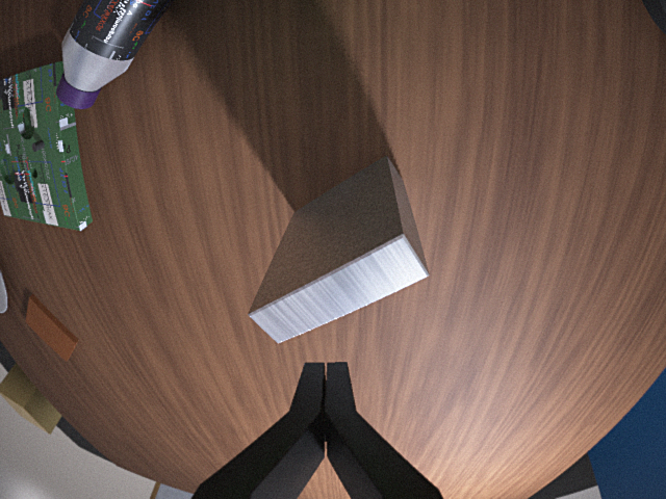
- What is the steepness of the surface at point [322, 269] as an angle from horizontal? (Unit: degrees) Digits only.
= 90
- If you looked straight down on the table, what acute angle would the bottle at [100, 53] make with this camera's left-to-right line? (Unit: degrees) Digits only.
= 43
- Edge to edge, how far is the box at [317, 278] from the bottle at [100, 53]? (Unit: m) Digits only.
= 0.140
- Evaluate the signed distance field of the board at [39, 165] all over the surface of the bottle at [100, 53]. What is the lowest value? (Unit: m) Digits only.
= 0.020
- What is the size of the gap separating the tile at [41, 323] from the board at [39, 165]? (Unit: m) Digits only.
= 0.134
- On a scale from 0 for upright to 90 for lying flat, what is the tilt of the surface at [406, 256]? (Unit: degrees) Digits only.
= 89
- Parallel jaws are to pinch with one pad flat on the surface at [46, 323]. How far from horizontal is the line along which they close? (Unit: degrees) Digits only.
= 89
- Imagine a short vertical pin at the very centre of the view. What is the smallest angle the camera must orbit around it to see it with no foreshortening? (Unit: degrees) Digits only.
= 58
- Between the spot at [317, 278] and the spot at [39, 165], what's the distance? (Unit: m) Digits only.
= 0.256
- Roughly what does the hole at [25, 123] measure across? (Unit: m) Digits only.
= 0.028
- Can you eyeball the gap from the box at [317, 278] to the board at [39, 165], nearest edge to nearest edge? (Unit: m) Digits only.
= 0.179
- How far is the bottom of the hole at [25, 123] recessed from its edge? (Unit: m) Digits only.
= 0.007
